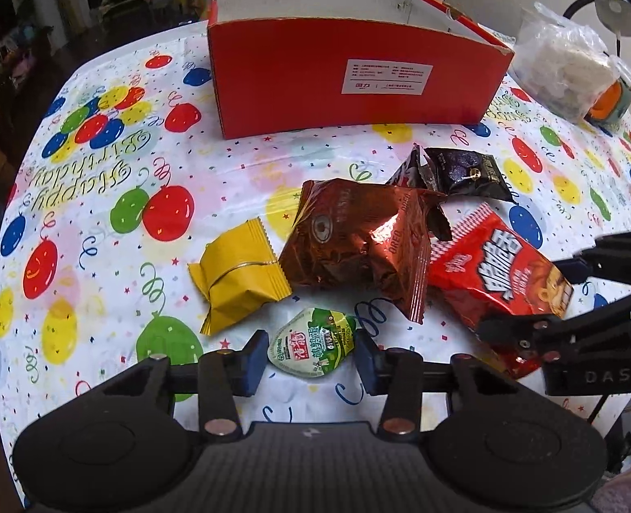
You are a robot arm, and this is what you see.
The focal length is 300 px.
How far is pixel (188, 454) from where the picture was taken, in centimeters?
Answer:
4.7 cm
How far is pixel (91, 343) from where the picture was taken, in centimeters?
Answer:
15.2 cm
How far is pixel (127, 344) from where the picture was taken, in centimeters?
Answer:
15.6 cm
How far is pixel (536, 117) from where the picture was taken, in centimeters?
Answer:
33.4 cm
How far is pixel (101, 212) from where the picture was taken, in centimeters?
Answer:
19.9 cm
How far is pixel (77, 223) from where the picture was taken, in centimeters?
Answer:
19.3 cm
